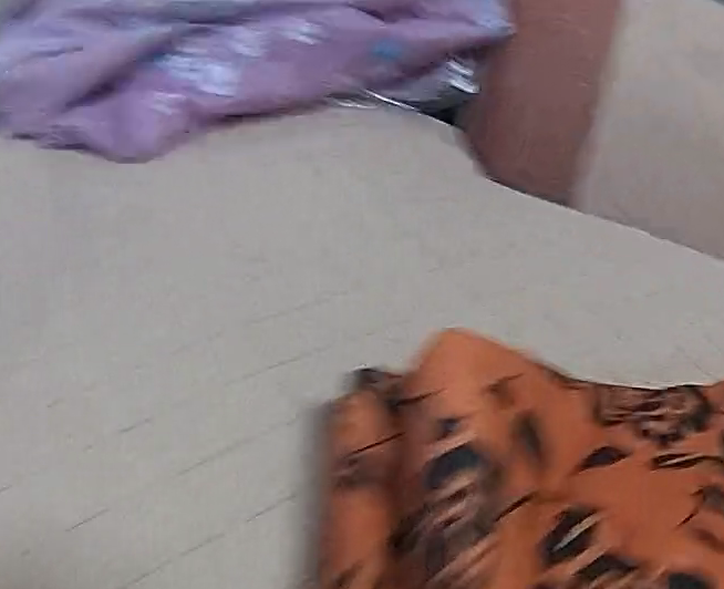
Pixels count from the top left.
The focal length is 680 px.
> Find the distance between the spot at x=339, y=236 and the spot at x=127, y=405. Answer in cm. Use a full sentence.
Between the spot at x=339, y=236 and the spot at x=127, y=405, the distance is 18.3 centimeters.
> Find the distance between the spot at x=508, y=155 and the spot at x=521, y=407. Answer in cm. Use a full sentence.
Between the spot at x=508, y=155 and the spot at x=521, y=407, the distance is 31.1 centimeters.
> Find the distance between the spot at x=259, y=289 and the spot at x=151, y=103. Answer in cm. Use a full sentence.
Between the spot at x=259, y=289 and the spot at x=151, y=103, the distance is 19.4 centimeters.
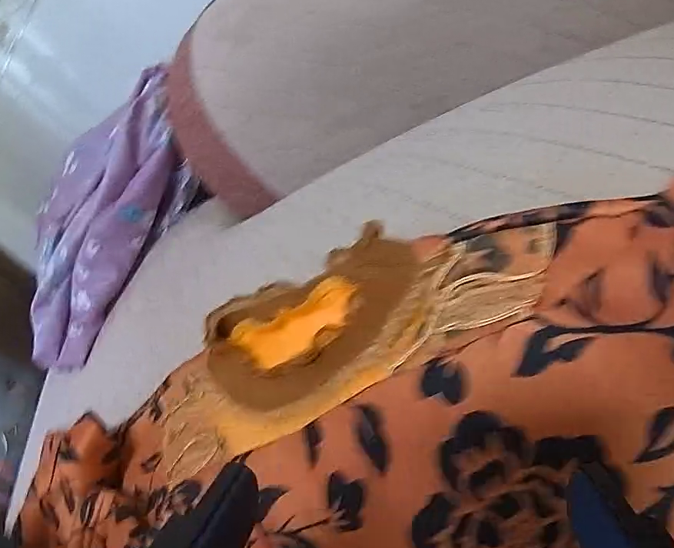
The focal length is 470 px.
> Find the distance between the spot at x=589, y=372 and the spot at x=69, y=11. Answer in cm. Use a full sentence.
Between the spot at x=589, y=372 and the spot at x=69, y=11, the distance is 83.7 centimeters.
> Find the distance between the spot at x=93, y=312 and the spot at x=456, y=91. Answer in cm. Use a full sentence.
Between the spot at x=93, y=312 and the spot at x=456, y=91, the distance is 49.6 centimeters.
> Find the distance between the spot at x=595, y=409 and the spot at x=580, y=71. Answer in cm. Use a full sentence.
Between the spot at x=595, y=409 and the spot at x=580, y=71, the distance is 26.3 centimeters.
